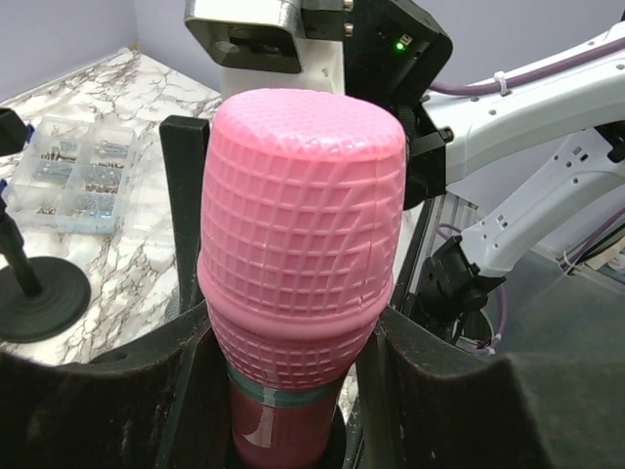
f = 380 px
The z-distance from the camera to the spot at pixel column 28, row 292 is 43 cm.
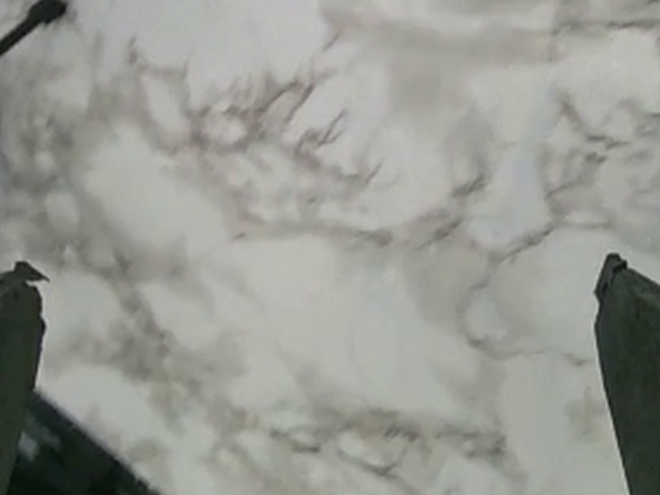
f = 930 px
The z-distance from the camera to the spot at pixel column 109, row 107 is 53 cm.
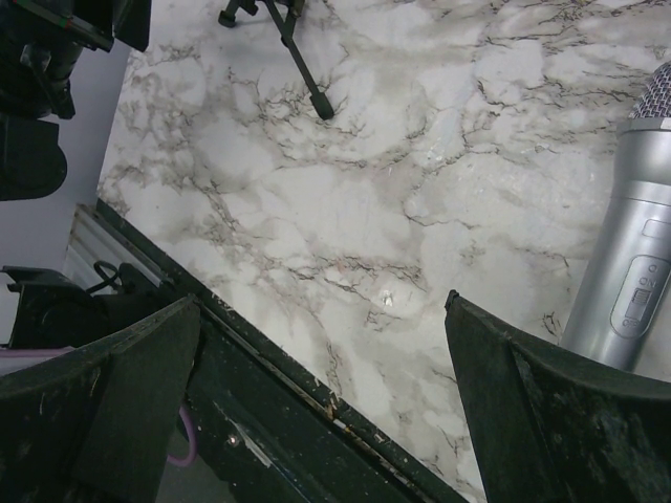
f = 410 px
The z-distance from the camera to the spot at pixel column 198, row 462 is 42 cm.
